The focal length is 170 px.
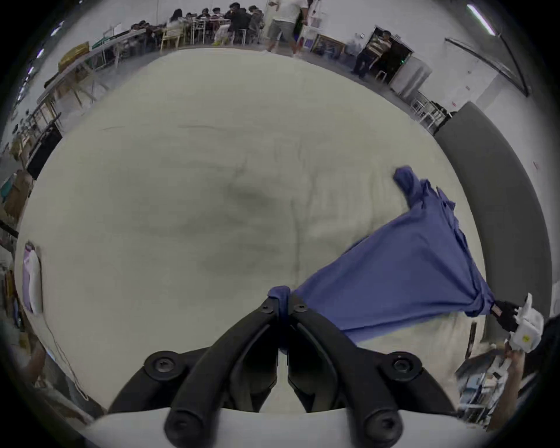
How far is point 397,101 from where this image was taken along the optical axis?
3240mm

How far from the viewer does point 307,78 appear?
1.631 ft
